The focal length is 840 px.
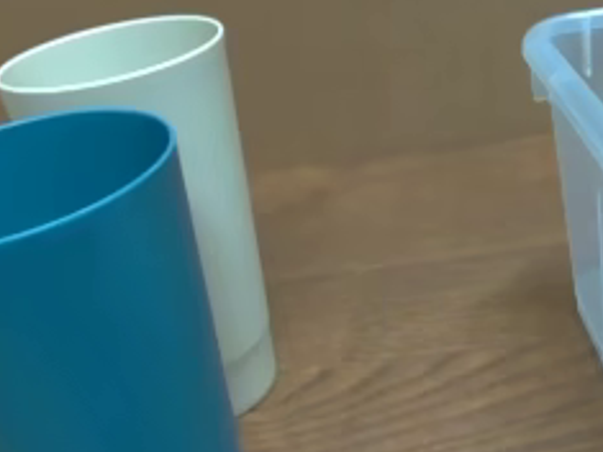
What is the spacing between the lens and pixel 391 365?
1.295 feet

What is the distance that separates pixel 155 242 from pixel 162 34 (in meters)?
0.170

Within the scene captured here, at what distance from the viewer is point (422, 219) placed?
519 millimetres

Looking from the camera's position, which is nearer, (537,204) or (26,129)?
(26,129)

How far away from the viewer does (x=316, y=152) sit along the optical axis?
2.065ft

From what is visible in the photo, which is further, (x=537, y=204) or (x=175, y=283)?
(x=537, y=204)

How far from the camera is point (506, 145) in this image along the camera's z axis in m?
0.595

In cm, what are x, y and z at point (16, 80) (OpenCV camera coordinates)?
(-11.1, -5.6, 33.4)

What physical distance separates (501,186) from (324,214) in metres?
0.117

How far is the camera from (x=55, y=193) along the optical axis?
0.278 m

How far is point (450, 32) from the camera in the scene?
579 millimetres

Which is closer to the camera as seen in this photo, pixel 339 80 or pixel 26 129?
pixel 26 129

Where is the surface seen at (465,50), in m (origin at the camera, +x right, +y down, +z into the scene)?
(0.115, -0.122, 0.584)

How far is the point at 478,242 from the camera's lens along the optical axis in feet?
1.576

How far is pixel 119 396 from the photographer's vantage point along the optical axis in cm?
22.3

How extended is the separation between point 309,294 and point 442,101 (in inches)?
8.31

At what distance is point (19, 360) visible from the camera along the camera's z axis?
20.9 cm

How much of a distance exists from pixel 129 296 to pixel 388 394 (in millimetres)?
190

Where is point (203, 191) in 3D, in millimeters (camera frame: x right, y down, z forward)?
(-37, -13, 328)

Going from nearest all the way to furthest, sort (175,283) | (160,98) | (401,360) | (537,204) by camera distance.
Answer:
(175,283)
(160,98)
(401,360)
(537,204)

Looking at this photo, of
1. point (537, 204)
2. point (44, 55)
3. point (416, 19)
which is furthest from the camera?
point (416, 19)

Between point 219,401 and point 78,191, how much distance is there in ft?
0.272

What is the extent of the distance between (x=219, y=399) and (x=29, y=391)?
2.51 inches
